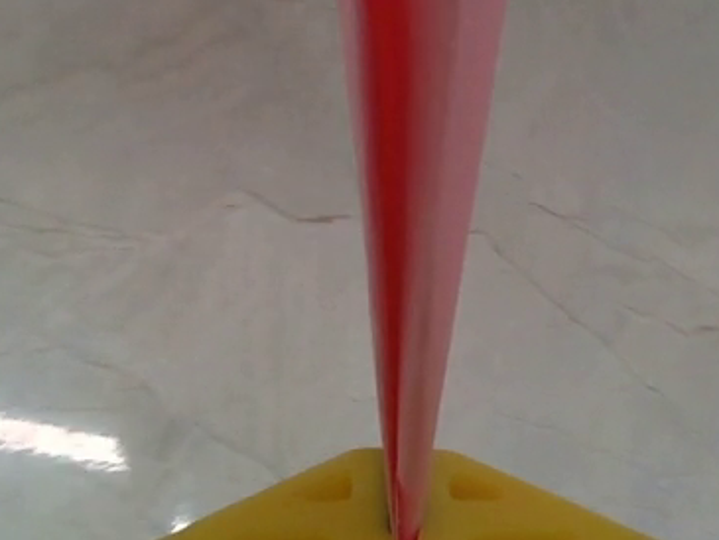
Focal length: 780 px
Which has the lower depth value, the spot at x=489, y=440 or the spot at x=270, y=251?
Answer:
Should be the spot at x=270, y=251.
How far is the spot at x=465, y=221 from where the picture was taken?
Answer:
Maybe 20.5 centimetres.
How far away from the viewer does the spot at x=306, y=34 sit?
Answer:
17.5 centimetres or so.
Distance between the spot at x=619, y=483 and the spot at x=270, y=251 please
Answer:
Approximately 14.6 centimetres.
